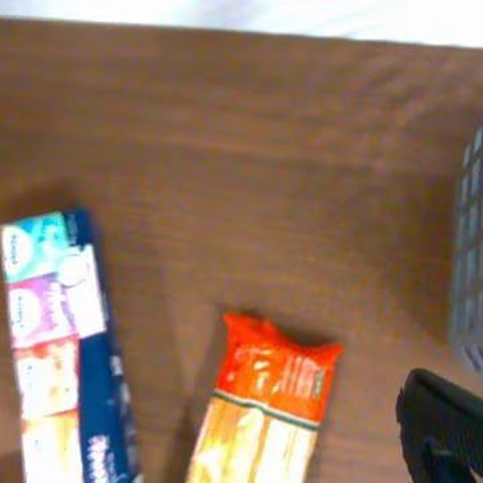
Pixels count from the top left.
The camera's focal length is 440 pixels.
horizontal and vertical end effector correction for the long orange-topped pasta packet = right: 56 mm; down: 178 mm
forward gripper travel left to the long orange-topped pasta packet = 169 mm
